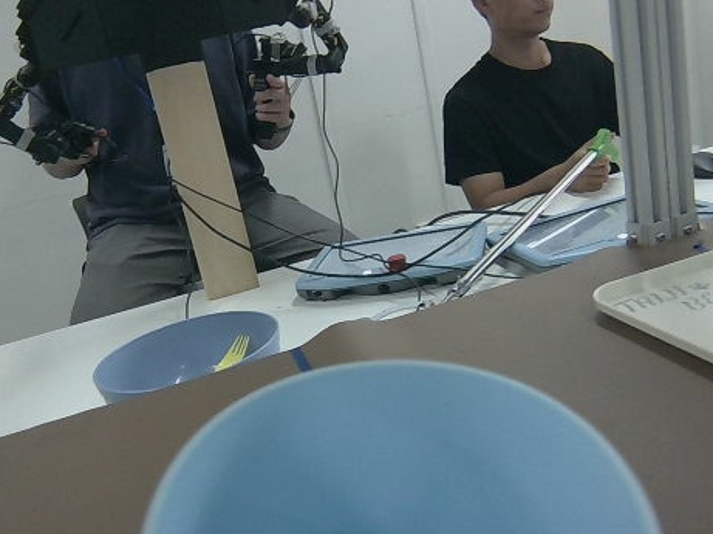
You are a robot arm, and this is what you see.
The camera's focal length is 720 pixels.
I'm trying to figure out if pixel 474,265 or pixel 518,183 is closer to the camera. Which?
pixel 474,265
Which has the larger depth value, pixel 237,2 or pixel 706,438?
pixel 237,2
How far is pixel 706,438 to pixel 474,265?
65.0 cm
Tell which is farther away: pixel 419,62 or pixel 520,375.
pixel 419,62
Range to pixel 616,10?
68.5 cm
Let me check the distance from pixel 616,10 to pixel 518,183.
105.9 cm
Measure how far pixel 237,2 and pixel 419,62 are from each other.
159.0 cm
